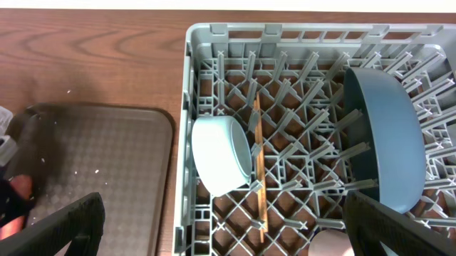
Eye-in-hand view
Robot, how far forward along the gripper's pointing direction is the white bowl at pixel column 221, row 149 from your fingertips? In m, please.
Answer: 0.184m
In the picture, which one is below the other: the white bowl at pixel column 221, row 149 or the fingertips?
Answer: the fingertips
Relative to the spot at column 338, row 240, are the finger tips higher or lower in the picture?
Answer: higher
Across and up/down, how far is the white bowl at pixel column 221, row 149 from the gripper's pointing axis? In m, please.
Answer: left 0.007m / down 0.078m
